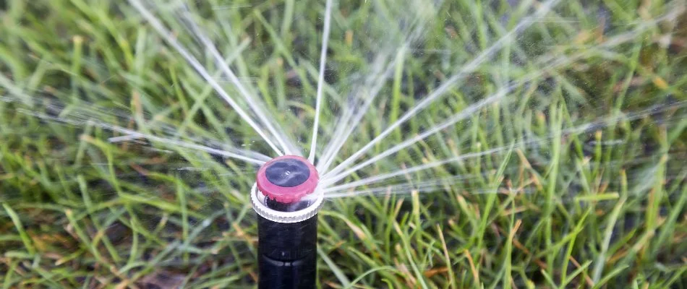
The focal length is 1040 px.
Query: how far away is the black nozzle center @ column 288, row 173 from the red sprinkler cap @ column 287, row 178
Result: 0.3cm.
Query: how far away is the surface at column 470, row 241 from the surface at column 396, row 225
Result: 3.4cm.
Query: how far away is the surface at column 281, row 239 from the surface at column 264, row 194
Result: 2.7cm.
Query: Which has the larger distance to the camera, the surface at column 396, row 225 or the surface at column 264, row 194?
Result: The surface at column 396, row 225.
